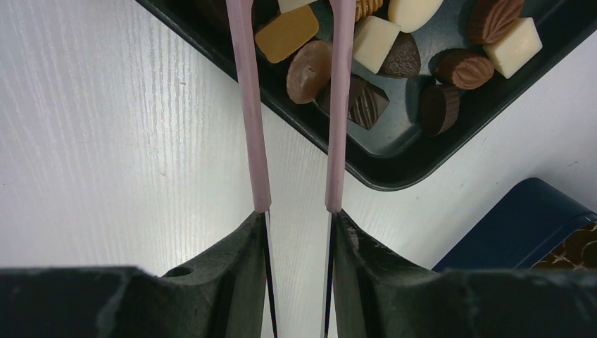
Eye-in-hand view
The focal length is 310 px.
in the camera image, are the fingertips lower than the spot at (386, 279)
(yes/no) No
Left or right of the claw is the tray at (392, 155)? Right
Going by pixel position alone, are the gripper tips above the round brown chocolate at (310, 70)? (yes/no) No
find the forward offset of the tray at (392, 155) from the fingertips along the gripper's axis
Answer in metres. 0.074m
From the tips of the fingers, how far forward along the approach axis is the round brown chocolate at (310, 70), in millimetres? 67mm
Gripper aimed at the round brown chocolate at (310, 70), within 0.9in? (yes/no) No
